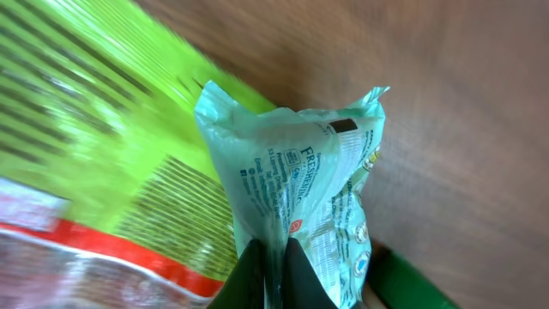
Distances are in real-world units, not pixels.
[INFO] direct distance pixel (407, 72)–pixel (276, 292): 13.0 centimeters
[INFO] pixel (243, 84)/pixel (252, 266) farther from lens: pixel (243, 84)
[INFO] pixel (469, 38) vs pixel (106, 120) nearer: pixel (106, 120)
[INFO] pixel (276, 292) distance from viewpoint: 8.1 centimeters
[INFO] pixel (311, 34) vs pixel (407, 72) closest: pixel (311, 34)
